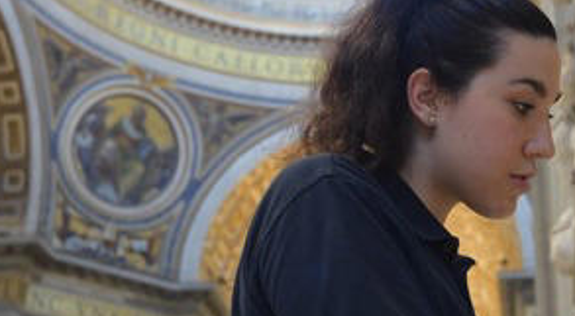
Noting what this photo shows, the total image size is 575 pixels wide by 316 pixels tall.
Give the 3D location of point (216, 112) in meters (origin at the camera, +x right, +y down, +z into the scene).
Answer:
(-1.31, -0.84, 18.46)

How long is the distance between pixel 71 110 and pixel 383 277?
16523mm

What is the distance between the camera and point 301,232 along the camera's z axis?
0.99 m

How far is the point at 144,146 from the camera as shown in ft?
58.6

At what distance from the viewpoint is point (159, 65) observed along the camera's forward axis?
59.2ft

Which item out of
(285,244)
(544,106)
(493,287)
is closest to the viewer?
(285,244)

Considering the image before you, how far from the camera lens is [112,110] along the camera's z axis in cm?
1754

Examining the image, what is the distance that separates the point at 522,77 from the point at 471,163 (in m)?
0.12

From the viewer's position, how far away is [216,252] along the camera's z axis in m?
18.3

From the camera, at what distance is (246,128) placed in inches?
729

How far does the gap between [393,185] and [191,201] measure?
1690cm

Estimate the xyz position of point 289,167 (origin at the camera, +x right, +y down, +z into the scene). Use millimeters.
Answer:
(3, 11, 1112)

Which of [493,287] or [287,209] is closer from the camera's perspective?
[287,209]

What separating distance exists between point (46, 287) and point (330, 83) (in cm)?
1557

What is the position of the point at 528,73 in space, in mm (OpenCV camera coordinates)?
(289, -101, 1162)

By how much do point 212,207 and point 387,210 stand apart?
1698cm

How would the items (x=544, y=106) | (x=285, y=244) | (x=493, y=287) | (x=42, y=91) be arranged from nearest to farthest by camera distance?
(x=285, y=244) → (x=544, y=106) → (x=42, y=91) → (x=493, y=287)

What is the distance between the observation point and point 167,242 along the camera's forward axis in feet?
58.1

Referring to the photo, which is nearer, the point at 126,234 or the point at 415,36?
the point at 415,36

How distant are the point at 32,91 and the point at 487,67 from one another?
51.8 feet

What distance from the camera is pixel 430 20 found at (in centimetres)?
123

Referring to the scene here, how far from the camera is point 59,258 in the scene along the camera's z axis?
53.2 ft

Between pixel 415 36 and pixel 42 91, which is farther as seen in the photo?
pixel 42 91
